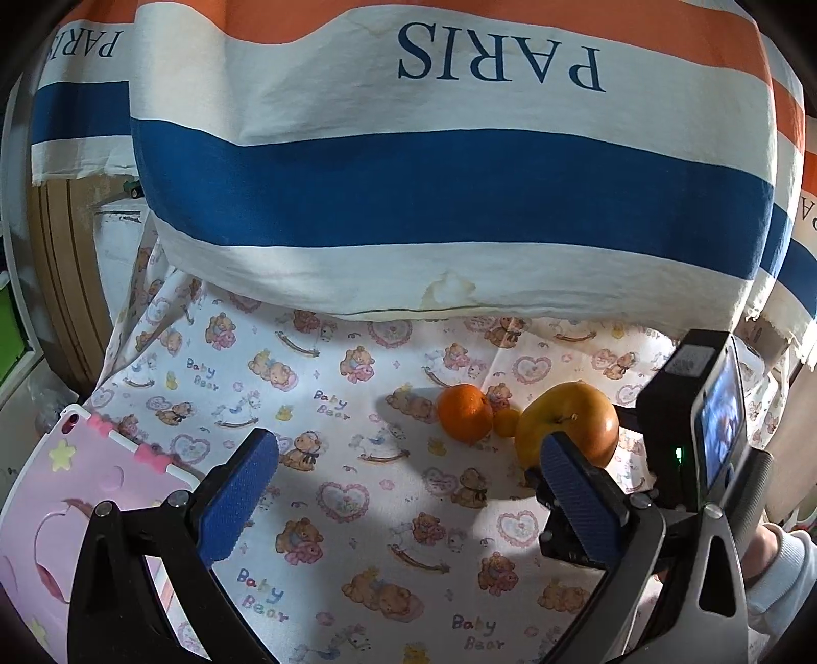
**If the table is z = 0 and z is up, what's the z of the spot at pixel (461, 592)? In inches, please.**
~0.0 inches

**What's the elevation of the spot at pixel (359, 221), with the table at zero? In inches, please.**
~6.5 inches

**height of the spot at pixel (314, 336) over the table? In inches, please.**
~1.8 inches

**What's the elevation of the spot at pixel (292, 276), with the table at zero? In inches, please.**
~5.3 inches

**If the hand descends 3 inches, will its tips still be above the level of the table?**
yes

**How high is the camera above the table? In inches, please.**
~8.2 inches

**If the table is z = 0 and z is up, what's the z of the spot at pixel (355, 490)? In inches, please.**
~0.0 inches

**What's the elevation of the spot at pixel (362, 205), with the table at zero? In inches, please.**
~6.8 inches

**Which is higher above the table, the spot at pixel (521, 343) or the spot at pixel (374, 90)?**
the spot at pixel (374, 90)

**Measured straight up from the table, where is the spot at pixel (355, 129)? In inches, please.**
~8.5 inches

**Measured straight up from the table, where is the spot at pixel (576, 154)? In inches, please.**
~9.2 inches

